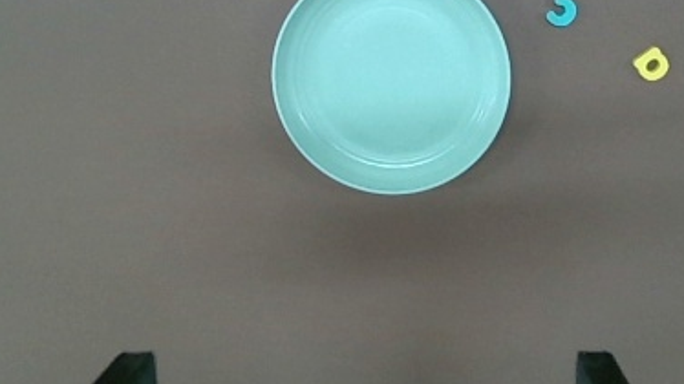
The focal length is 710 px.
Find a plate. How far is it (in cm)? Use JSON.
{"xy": [390, 53], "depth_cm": 60.0}
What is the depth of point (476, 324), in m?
0.658
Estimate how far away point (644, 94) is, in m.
0.602
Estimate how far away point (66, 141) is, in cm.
64.1
